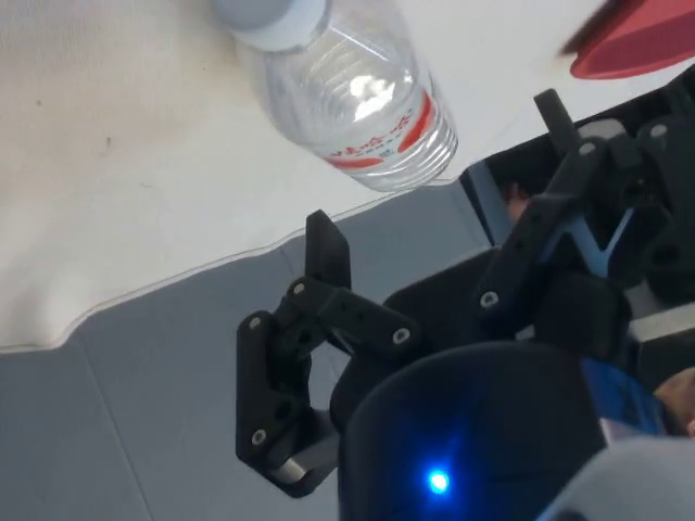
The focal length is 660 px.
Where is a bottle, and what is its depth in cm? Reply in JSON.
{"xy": [353, 103], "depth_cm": 22.9}
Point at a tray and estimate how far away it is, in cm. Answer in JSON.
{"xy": [641, 45], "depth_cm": 50.8}
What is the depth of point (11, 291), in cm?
44.0
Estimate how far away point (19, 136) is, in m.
0.268
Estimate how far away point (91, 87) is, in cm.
25.7
